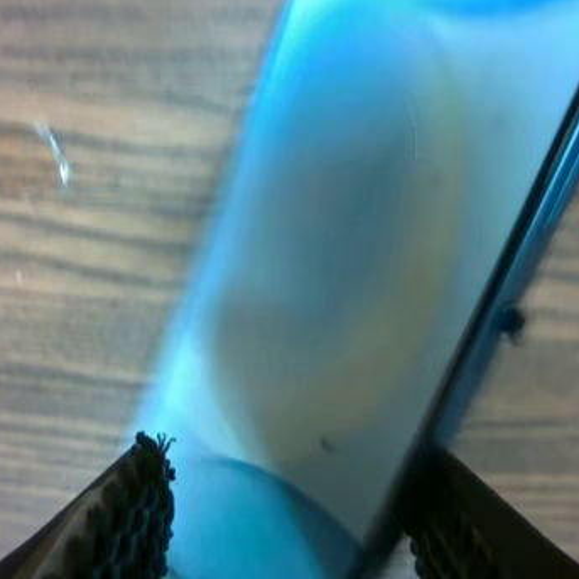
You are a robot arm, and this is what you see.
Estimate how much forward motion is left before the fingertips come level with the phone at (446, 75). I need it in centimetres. Estimated 5.6 centimetres.
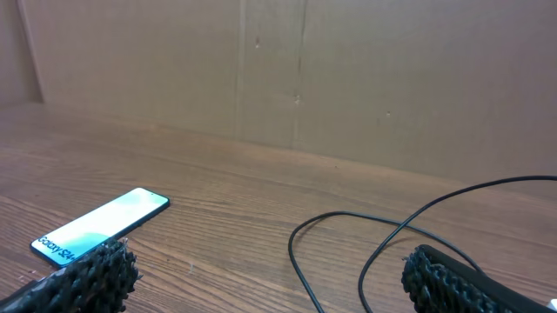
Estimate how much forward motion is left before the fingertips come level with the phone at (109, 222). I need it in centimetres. Estimated 23.9 centimetres.
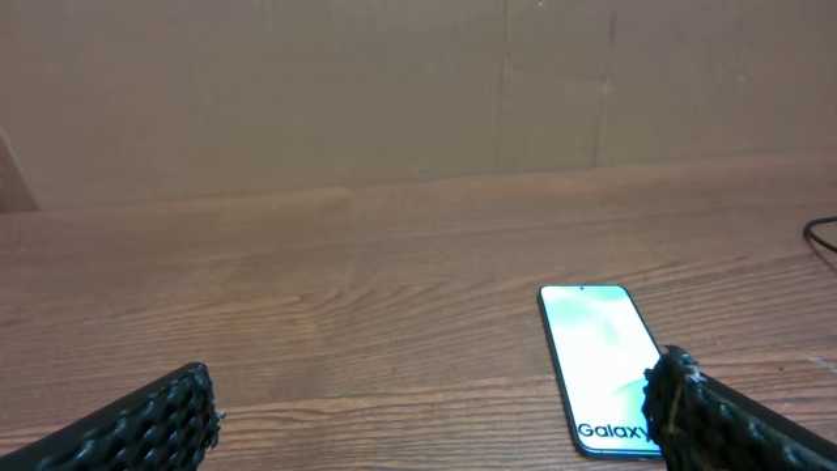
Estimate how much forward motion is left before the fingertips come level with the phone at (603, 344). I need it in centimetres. Estimated 17.6 centimetres.
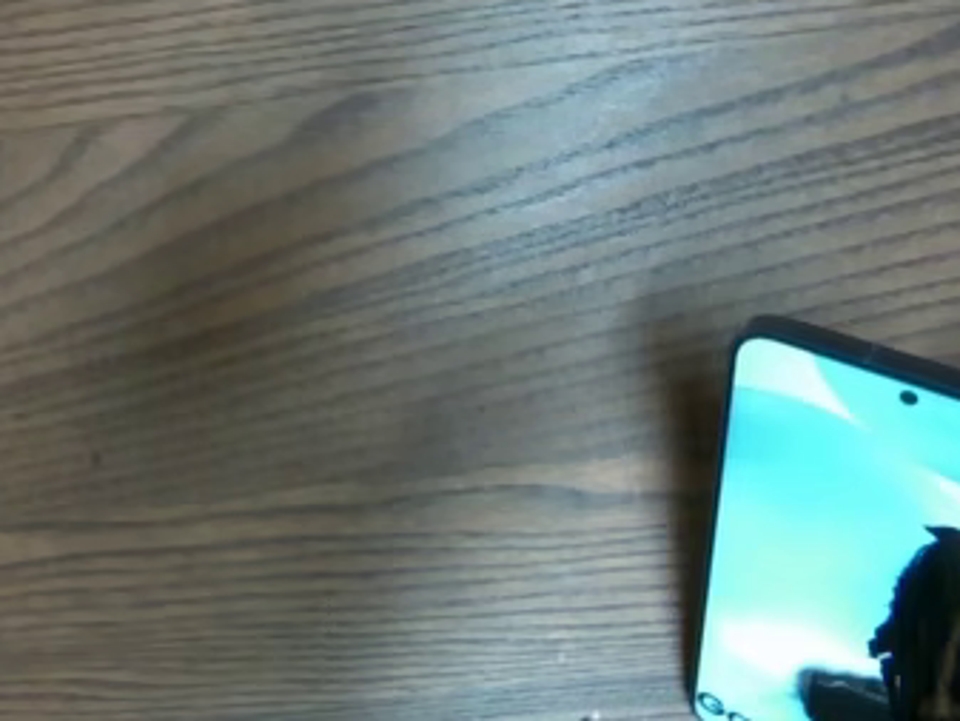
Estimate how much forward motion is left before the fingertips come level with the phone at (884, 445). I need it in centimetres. Estimated 9.7 centimetres.
